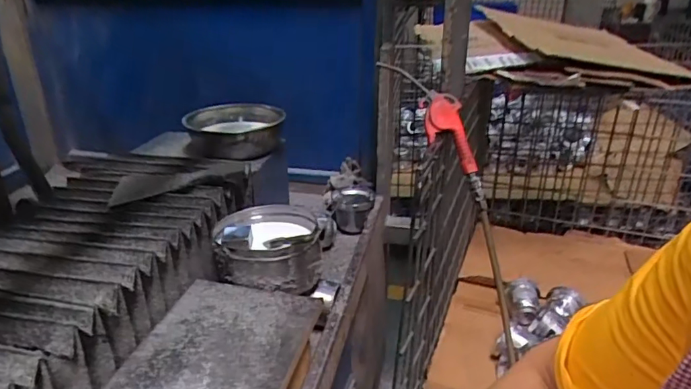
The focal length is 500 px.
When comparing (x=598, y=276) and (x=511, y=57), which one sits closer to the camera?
(x=511, y=57)

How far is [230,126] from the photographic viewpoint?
39.76 inches

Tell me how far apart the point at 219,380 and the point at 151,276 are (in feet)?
0.516

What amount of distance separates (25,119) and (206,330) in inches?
33.75

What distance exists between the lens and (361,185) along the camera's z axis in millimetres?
1110

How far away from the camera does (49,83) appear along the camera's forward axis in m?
1.174

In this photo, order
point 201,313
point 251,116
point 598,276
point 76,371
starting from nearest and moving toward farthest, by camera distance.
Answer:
point 76,371, point 201,313, point 251,116, point 598,276

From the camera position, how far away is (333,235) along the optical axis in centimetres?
99.0

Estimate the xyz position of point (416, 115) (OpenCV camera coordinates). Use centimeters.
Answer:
(28.1, -31.3, 198.3)

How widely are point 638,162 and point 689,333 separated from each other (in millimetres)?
1459

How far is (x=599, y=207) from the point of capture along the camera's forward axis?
62.86 inches

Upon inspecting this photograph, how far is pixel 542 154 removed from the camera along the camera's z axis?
5.284 ft

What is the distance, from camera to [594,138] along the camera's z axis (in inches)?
58.90

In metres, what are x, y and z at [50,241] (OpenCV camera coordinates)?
(-0.373, 0.060, 0.632)

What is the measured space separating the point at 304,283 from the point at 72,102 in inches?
35.92

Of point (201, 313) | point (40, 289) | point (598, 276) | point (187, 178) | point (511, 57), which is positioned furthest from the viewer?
point (598, 276)

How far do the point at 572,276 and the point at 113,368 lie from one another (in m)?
1.165

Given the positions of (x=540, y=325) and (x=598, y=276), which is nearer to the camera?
(x=540, y=325)

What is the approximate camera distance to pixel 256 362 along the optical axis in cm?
56.1

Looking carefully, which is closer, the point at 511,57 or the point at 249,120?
the point at 249,120

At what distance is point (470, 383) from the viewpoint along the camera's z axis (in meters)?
1.021

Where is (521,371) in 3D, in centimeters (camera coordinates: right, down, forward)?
(13.3, 13.4, 37.9)

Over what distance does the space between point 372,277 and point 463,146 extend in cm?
43.0
